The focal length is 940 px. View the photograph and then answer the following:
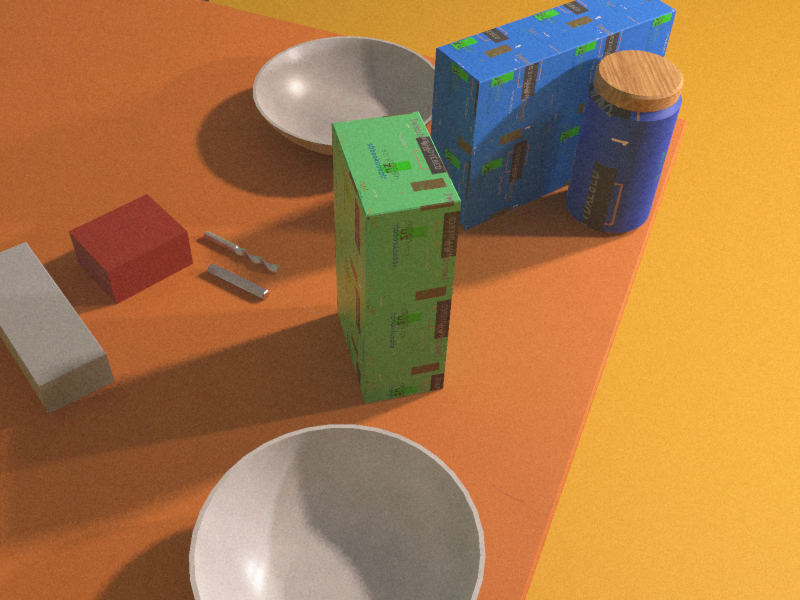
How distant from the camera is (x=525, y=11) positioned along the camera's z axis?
2487 millimetres

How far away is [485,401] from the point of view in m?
0.693

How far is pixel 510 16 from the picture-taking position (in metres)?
2.467

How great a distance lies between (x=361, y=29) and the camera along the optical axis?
240.3cm

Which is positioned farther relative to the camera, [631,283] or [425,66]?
[425,66]

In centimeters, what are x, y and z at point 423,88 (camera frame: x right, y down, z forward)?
(2.3, -20.7, 92.2)

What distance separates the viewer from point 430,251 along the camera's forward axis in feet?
1.940

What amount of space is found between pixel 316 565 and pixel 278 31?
2.118 ft

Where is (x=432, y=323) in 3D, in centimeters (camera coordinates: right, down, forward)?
(2.2, 1.6, 64.2)

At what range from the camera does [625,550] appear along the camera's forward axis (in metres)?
1.409

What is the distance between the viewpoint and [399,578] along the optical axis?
59.0cm

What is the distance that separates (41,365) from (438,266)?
29.2 centimetres

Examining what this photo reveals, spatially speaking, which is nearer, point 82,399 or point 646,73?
point 82,399

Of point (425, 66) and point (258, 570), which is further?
point (425, 66)

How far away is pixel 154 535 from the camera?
24.05 inches

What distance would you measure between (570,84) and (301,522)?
0.414m

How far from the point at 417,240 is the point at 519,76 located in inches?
8.63
